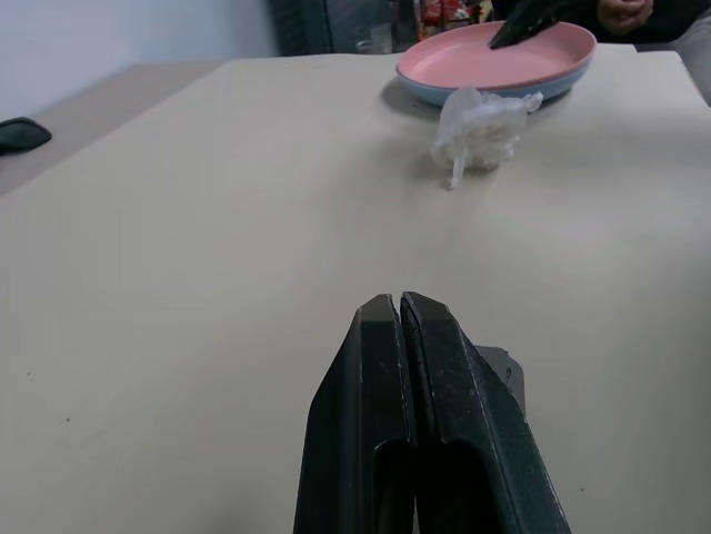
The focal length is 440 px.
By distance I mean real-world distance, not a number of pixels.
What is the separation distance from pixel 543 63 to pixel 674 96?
0.126 m

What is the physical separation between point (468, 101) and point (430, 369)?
281mm

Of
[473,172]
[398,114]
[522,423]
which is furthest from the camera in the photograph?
[398,114]

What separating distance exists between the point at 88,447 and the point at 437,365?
183mm

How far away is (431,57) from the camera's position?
1.601 ft

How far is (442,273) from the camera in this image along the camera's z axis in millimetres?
239

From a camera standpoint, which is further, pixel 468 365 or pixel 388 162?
pixel 388 162

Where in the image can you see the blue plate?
(490, 92)

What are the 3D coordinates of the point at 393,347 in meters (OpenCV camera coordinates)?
(0.006, 0.013, 0.073)

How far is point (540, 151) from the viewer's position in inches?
12.84

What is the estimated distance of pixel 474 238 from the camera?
0.259 meters

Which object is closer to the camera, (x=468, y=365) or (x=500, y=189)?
(x=468, y=365)

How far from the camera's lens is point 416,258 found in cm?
25.2

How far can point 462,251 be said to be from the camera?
25.0 centimetres

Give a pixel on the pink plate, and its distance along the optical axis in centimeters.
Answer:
[506,53], 48.3 centimeters

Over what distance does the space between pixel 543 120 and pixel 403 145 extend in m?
0.119

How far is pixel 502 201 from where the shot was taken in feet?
0.931

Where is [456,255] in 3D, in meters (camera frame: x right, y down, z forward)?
(0.057, -0.008, 0.249)

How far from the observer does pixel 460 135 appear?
11.53 inches
